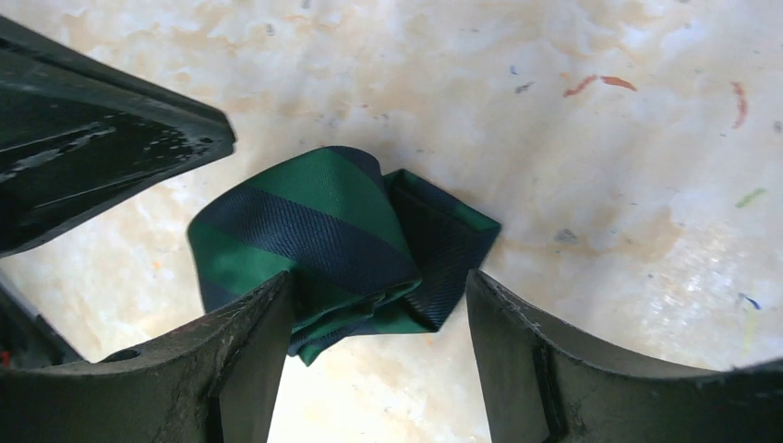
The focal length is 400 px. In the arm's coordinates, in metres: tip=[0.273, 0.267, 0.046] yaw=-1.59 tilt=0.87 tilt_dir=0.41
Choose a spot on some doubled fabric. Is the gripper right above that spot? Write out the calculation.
Doubled fabric: at (379, 242)
Where the gripper would land: (381, 279)
Gap right in the image ~ 0.002 m
Gap up in the image ~ 0.015 m
Image right, in the arm's axes = (cos(yaw), sin(yaw)) = (cos(-1.59), sin(-1.59)) = (-0.019, -1.000)
Image up, in the arm's axes = (-sin(yaw), cos(yaw)) = (1.000, -0.019)
Move = gap right * image right + gap up * image up = 0.002 * (-0.019, -1.000) + 0.015 * (1.000, -0.019) = (0.015, -0.002) m
Target = tip + move = (0.273, 0.267) + (0.015, -0.002) = (0.288, 0.265) m
Distance to move = sqrt(0.015**2 + (-0.002)**2) = 0.015 m
Lined up (within 0.02 m)? 0.015 < 0.02, so yes
